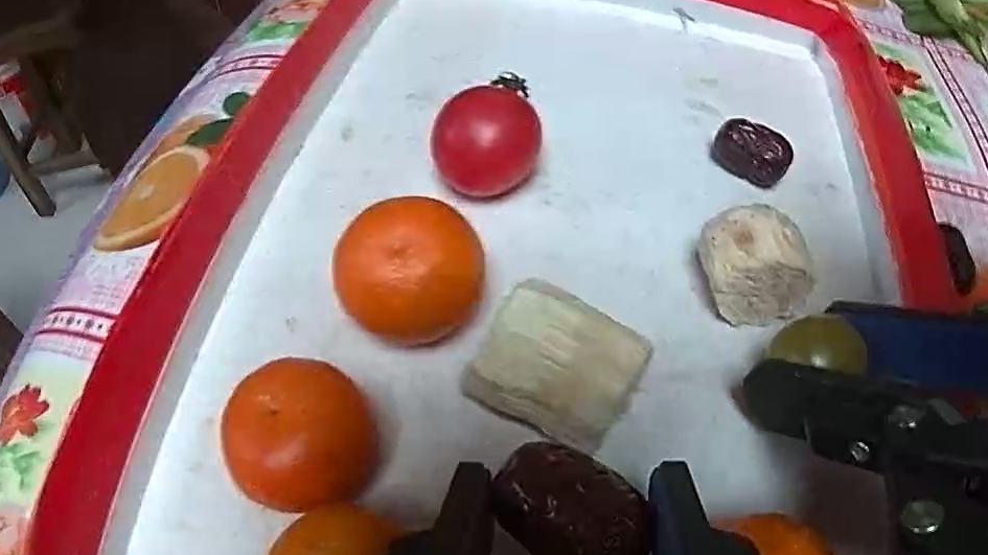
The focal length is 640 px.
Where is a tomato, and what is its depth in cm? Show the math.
Position in the image: (484, 141)
Opposite edges: (433, 163), (539, 120)
Size in the image = sqrt((539 - 433)^2 + (163 - 120)^2) = 114 px
True size ≈ 3.3 cm
Distance = focal length * true size / size in the image = 640 * 3.3 / 114 = 18.5 cm
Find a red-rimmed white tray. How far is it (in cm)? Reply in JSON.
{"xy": [158, 264], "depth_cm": 13.3}
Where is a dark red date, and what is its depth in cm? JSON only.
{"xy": [572, 526], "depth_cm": 10.5}
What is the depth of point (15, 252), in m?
1.040
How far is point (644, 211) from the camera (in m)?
0.193
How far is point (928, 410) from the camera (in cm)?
10.6
